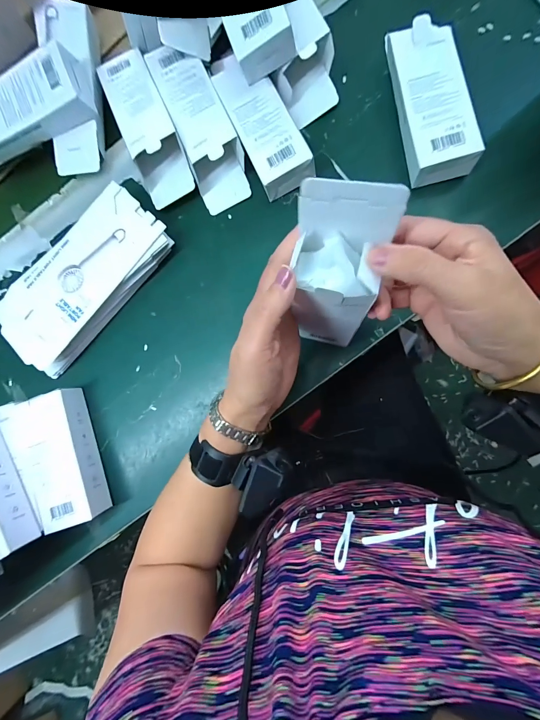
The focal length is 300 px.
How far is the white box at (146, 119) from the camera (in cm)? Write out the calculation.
Edges: (115, 56), (176, 201)
Actual size ≈ 20.6 cm
Size in the image = √((176 − 115)² + (201 − 56)²) = 157 px
Distance from the camera = focal length × actual size ÷ size in the image = 300 × 20.6 ÷ 157 = 39.4 cm
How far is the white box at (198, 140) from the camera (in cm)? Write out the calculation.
Edges: (165, 46), (231, 207)
Actual size ≈ 22.4 cm
Size in the image = √((231 − 165)² + (207 − 46)²) = 174 px
Distance from the camera = focal length × actual size ÷ size in the image = 300 × 22.4 ÷ 174 = 38.6 cm
